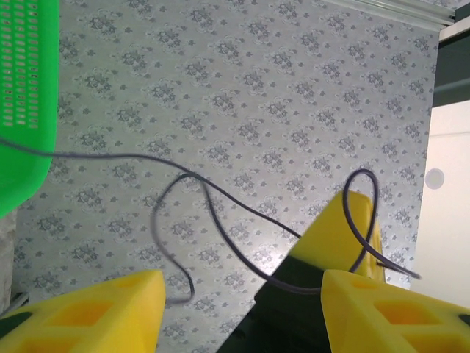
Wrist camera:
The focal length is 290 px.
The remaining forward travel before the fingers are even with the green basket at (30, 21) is 28.4 centimetres.
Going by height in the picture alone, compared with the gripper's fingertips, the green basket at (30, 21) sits higher.
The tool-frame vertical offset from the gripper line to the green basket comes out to 9.0 centimetres up.
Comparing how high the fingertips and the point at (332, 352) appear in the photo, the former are higher.
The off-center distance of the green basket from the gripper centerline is 23.3 centimetres to the left.
